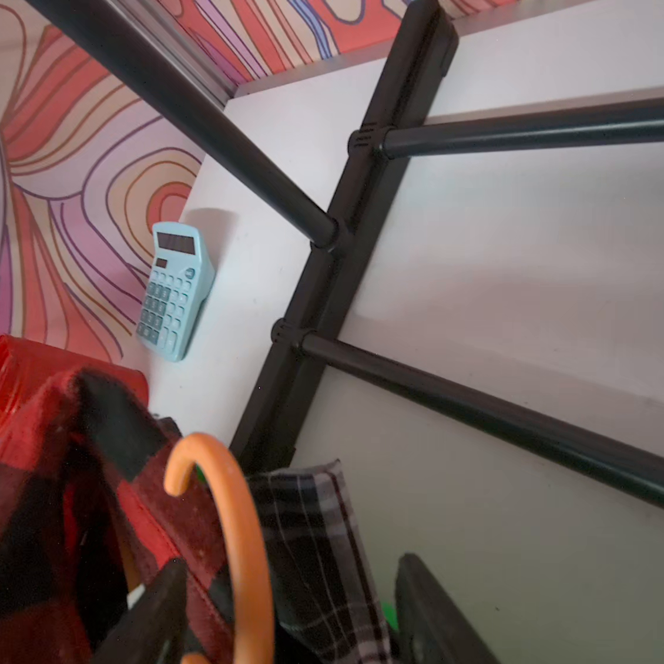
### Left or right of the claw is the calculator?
Left, that's it.

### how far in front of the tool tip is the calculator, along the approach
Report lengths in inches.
15.4 inches along the approach axis.

